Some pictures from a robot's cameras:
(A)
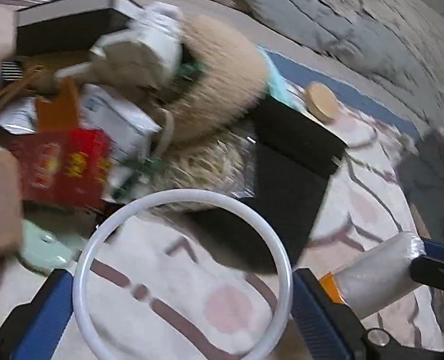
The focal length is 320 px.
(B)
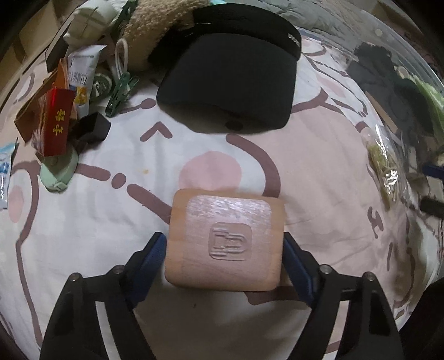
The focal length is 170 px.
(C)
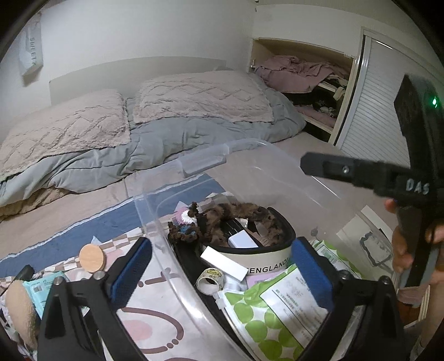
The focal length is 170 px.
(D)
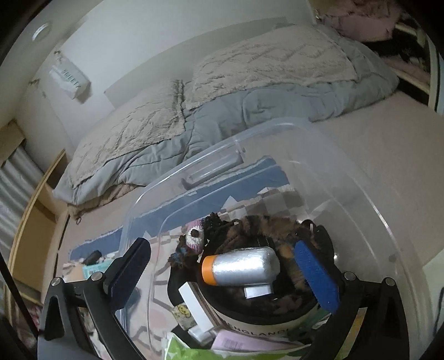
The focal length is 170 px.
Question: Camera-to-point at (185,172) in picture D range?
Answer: Around 217mm.

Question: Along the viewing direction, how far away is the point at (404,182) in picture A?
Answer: Close to 513mm.

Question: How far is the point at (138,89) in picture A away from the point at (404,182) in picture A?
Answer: 493mm or so.

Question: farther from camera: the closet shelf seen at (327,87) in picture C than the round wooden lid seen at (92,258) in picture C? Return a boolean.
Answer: True

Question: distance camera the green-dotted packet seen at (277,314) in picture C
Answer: Close to 123mm.

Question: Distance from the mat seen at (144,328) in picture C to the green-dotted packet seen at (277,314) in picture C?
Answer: Estimated: 249mm.

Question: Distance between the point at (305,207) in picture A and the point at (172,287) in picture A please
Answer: My estimate is 151mm.

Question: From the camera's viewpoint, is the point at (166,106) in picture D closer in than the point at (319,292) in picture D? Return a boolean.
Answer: False

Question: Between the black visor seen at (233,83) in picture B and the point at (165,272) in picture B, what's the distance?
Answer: Close to 149mm.

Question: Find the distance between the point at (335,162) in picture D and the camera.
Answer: Close to 125mm.

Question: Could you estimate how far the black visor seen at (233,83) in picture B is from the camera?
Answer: Depth: 121mm.

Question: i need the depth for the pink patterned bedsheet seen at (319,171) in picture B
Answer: It's 134mm away.

